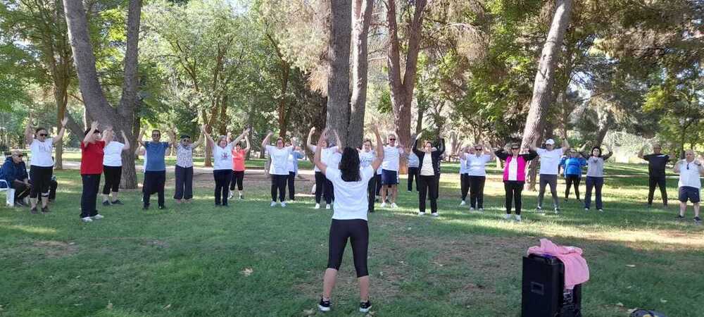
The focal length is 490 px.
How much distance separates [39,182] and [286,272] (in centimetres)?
690

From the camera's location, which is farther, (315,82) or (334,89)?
(315,82)

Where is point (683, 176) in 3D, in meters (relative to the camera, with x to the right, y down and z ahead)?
(7.81, 0.42, 11.45)

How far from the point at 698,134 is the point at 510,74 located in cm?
1948

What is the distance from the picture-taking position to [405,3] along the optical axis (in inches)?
813

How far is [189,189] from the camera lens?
1227 centimetres

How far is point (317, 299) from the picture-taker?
526cm

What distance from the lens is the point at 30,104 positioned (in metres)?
23.8

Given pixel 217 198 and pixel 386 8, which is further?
pixel 386 8

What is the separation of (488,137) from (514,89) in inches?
467

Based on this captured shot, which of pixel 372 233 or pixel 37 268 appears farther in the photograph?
pixel 372 233

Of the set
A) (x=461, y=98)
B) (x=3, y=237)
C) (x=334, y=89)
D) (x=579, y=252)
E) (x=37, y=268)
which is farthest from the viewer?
(x=461, y=98)

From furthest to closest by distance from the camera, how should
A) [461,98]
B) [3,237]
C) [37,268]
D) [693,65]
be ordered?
[461,98] > [693,65] > [3,237] > [37,268]

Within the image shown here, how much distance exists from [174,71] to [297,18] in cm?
1680

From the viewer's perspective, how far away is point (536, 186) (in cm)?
2153

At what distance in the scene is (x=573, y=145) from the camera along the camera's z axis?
2117 inches

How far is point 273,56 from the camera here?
30.5 m

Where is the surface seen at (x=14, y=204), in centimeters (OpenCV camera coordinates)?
(-779, 106, 1120)

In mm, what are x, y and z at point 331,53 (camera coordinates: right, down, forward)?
(-458, -2304, 10695)

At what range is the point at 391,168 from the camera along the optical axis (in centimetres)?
1256

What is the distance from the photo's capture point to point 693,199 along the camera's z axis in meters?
11.4

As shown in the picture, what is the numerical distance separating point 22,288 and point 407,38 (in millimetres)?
17246

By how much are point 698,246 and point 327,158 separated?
287 inches
